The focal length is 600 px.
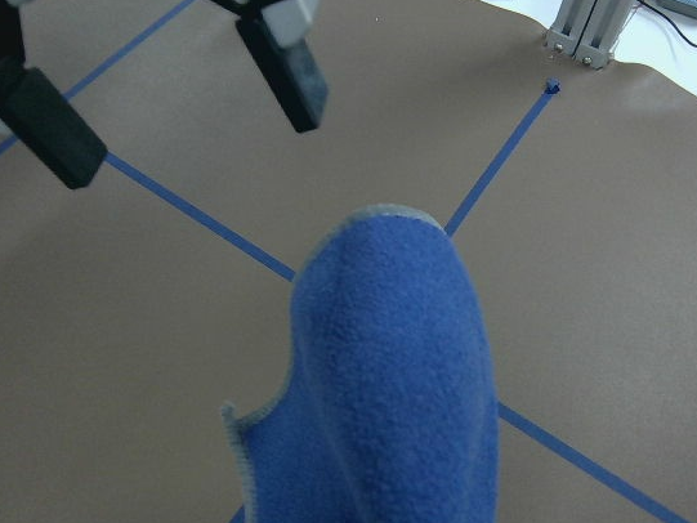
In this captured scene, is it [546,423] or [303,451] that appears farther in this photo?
[546,423]

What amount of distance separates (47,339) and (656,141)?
1.899ft

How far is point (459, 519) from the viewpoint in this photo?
155 millimetres

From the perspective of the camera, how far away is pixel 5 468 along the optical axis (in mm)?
435

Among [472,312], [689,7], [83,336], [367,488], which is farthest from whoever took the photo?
[689,7]

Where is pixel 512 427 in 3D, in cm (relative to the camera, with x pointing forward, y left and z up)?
(44.4, -12.3, -12.4)

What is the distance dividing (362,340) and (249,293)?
33.9 centimetres

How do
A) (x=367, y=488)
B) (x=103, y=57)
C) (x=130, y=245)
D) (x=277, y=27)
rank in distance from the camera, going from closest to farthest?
(x=367, y=488), (x=277, y=27), (x=130, y=245), (x=103, y=57)

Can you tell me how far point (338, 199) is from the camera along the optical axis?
54.5 cm

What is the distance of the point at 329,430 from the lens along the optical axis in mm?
174

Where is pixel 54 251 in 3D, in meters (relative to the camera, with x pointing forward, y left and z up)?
(0.522, 0.253, 0.008)

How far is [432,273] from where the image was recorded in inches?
7.72

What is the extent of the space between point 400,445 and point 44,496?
1.216 feet

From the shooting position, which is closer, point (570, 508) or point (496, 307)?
point (570, 508)

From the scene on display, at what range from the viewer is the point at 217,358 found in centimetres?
47.3

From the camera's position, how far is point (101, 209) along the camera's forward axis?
543 millimetres

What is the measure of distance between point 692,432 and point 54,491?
1.533 feet

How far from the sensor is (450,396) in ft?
0.552

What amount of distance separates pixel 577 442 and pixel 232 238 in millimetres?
325

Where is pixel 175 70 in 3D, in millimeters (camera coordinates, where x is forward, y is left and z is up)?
(627, 180, 200)

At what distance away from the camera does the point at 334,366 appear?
0.570 feet

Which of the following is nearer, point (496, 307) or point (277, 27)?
point (277, 27)

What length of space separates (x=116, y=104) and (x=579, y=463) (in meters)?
0.532
